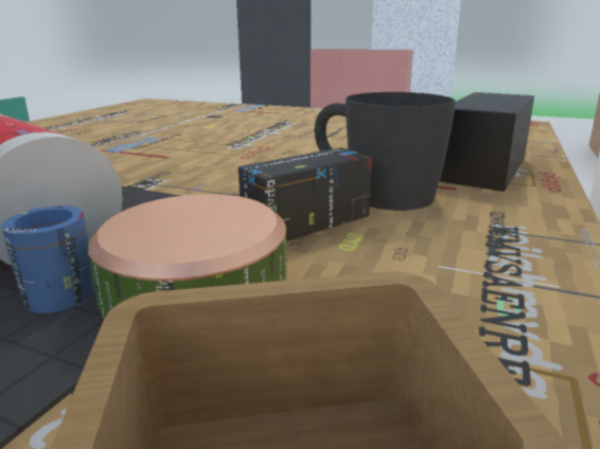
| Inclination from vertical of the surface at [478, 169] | 0 degrees |
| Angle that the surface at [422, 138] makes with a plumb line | 5 degrees |
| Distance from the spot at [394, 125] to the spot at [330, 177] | 2.3 inches |
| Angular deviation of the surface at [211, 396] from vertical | 0 degrees |
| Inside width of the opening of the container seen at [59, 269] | 0.9 inches |
